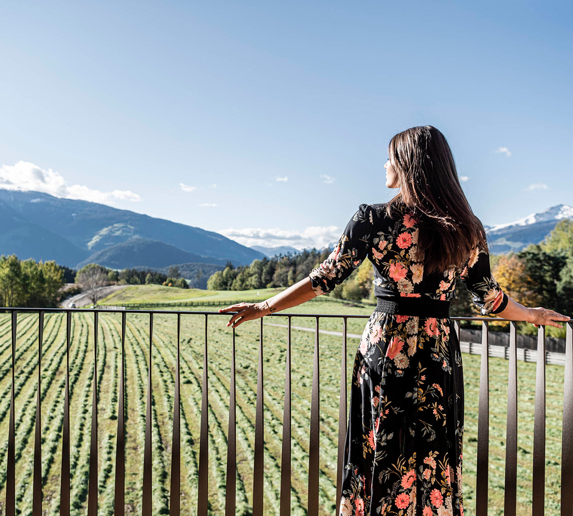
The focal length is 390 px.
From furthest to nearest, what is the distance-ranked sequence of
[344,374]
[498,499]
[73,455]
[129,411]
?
[129,411] > [73,455] > [498,499] > [344,374]

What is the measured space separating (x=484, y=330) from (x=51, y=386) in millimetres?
19822

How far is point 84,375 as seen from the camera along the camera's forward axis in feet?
61.7

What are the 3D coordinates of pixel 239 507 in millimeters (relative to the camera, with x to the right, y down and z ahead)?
(-1031, 5467, 8461)

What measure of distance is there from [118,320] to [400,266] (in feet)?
10.3

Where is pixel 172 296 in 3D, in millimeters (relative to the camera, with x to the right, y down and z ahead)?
(-11383, 3890, 38594)

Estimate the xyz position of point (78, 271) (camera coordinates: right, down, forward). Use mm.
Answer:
(-21811, 1427, 40500)

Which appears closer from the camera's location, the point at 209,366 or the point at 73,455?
the point at 73,455

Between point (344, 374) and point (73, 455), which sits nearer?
point (344, 374)

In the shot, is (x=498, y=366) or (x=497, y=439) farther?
(x=498, y=366)

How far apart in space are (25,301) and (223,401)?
27049mm

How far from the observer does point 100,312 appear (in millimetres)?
1700

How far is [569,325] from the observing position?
1543 millimetres

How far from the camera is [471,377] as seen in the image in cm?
2002

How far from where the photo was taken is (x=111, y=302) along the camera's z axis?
36219mm

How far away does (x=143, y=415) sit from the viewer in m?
15.0

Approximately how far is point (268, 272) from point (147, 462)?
37419mm

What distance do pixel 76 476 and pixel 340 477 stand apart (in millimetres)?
11538

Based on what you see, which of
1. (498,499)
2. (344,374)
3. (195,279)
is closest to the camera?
(344,374)

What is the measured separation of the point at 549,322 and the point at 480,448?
23.6 inches

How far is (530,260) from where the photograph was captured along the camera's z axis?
27.9 m

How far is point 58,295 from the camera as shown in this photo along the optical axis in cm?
3609

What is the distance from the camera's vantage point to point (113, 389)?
1730cm
